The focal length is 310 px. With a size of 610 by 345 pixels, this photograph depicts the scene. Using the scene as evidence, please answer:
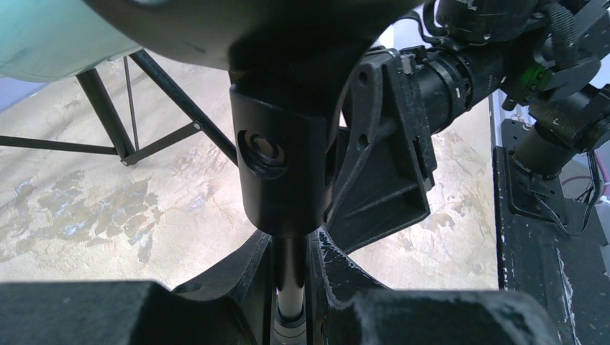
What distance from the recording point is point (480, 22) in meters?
0.184

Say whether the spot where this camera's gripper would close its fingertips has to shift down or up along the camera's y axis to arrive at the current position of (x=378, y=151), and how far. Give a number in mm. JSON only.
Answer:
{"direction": "up", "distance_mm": 39}

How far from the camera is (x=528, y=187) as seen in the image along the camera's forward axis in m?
0.419

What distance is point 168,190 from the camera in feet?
1.254

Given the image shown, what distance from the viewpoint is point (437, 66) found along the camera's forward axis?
0.201 meters

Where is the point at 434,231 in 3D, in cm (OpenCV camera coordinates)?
(15.3, 6.8, 37.6)

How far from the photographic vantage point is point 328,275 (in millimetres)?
83

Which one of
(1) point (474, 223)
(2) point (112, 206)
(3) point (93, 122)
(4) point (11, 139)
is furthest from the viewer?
(3) point (93, 122)

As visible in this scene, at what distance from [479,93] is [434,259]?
205mm

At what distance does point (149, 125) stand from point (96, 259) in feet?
0.694

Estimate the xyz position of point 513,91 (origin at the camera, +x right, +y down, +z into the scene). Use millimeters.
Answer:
(158, -65, 237)

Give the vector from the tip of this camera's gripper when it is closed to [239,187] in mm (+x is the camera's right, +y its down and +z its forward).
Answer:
(-81, -9, 245)

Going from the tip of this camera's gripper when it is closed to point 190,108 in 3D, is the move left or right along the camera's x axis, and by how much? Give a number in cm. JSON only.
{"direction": "left", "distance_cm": 10.1}

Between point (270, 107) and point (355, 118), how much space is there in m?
0.107

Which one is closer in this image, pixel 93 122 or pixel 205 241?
pixel 205 241

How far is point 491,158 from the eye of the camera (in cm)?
47.0

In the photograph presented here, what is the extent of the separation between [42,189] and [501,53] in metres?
0.495

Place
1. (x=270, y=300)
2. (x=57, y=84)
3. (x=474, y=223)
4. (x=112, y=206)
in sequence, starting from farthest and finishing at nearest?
1. (x=57, y=84)
2. (x=474, y=223)
3. (x=112, y=206)
4. (x=270, y=300)

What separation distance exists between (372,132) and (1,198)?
438mm

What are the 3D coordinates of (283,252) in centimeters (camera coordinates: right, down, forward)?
(-0.8, 2.5, 10.1)

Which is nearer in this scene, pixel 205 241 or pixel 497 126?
pixel 205 241

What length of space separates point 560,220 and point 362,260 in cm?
26.8

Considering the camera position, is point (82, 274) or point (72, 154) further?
point (72, 154)

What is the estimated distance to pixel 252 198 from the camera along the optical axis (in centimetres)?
8.8

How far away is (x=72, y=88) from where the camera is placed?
49.6 cm

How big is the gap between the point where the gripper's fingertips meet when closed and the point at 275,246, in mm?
47

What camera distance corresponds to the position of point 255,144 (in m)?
0.078
